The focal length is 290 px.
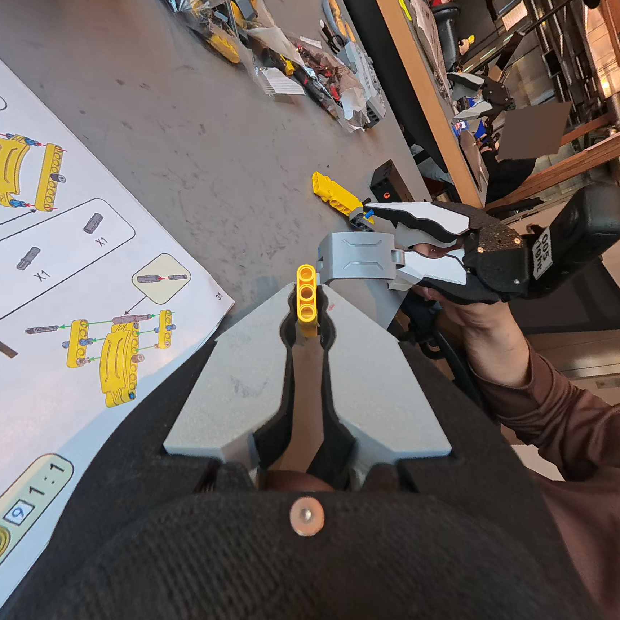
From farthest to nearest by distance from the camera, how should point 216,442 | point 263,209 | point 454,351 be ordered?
point 454,351, point 263,209, point 216,442

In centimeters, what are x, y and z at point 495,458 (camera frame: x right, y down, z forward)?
(4.0, 3.2, 6.2)

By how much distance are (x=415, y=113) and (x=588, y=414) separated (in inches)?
24.94

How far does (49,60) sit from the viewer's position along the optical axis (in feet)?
0.391

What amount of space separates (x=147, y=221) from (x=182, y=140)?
0.062 meters

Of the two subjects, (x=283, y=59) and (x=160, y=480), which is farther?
(x=283, y=59)

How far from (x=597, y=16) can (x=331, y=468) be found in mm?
8478

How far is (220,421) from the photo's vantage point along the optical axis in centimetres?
6.9

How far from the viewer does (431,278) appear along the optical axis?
0.847 feet

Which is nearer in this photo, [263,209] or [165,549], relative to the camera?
[165,549]

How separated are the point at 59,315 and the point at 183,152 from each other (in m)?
0.107

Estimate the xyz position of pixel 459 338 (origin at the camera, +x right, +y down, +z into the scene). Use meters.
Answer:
(0.213, 0.041, 0.412)

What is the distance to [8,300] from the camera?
86 millimetres

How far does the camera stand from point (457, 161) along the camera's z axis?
592 mm

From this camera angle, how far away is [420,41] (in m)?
0.638

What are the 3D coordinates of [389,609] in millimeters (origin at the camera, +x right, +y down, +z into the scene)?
(11, 42, 40)

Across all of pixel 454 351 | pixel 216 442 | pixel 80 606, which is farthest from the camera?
pixel 454 351

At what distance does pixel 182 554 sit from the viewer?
0.147ft

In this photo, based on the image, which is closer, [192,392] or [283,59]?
[192,392]

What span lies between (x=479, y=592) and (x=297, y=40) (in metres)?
0.395

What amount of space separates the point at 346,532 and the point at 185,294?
111 millimetres

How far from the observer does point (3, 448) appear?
0.244ft

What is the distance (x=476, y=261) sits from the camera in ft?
0.877
